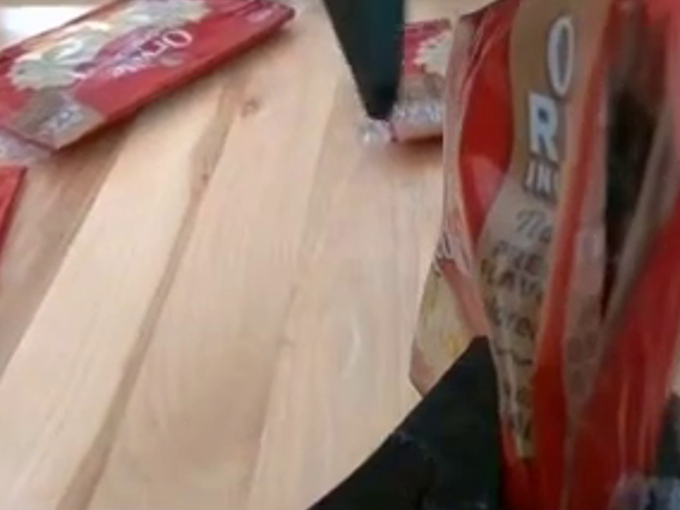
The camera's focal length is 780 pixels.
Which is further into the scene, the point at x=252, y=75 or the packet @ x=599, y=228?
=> The point at x=252, y=75
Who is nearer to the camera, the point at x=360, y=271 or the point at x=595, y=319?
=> The point at x=595, y=319
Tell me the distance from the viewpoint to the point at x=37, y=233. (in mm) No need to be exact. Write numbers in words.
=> Three hundred twenty-nine millimetres
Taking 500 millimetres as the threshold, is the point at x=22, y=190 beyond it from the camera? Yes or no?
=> No
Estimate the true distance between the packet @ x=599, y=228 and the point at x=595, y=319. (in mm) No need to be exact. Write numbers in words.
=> Eight millimetres
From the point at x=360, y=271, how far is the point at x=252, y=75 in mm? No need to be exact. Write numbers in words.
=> One hundred fifty-eight millimetres
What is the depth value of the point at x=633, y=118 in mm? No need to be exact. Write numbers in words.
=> Fifty-nine millimetres
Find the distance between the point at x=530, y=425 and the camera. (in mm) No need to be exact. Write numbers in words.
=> Seventy-one millimetres
